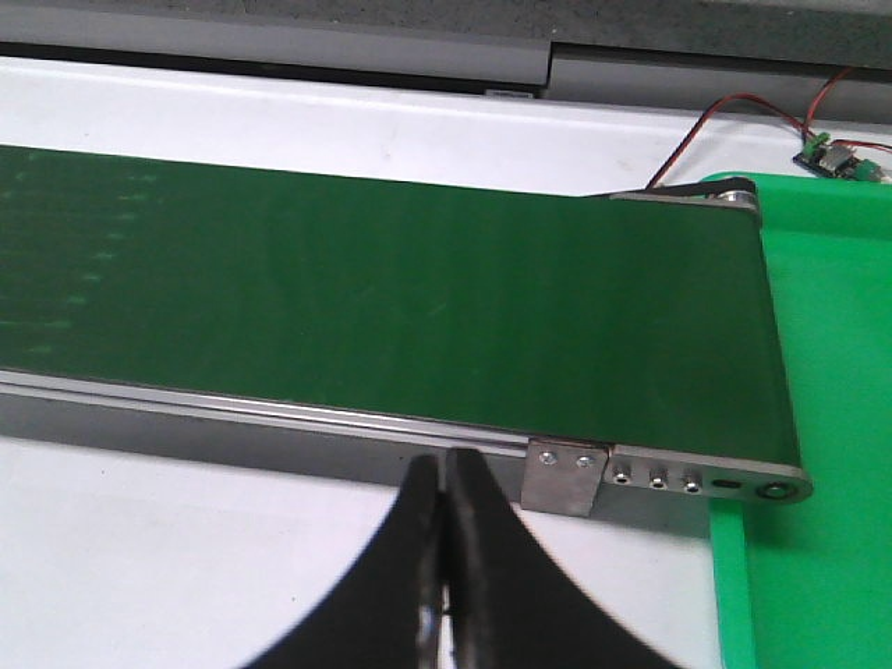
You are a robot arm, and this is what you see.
[INFO] remaining gripper advance to the green tray at (803, 570): 15.6 centimetres.
[INFO] lateral correction for the green tray at (803, 570): Right by 15.9 centimetres.
[INFO] Image vertical correction to aim the jaws at the green tray at (803, 570): Down.
